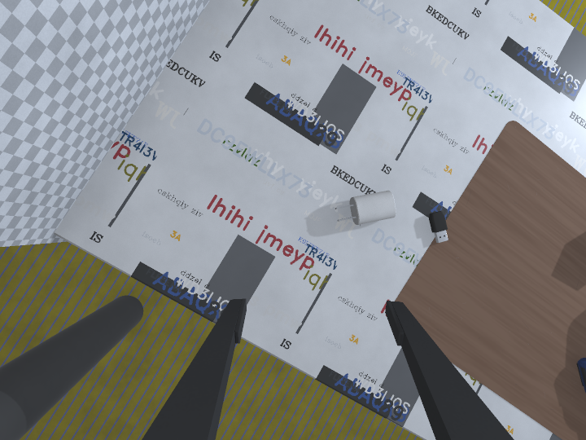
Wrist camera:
Which one's nearer, the surface at <304, 407> or the USB stick at <439, 226>?

The USB stick at <439, 226>

Which one's nearer, the surface at <87, 266> or the surface at <436, 103>?

The surface at <436, 103>

Report the point-to-point distance between the USB stick at <439, 226> and the charger at <371, 208>.

Roughly 85 mm

Could you estimate how far the charger at <371, 208> is from the camera?

Roughly 373 mm

How far from the camera would you say the surface at <349, 213> is?

Roughly 392 mm

the surface at <395, 184> further than 200 mm from cam
(yes/no)

Yes

How far are the surface at <413, 28> and the surface at <436, 103> from each other?

Roughly 88 mm

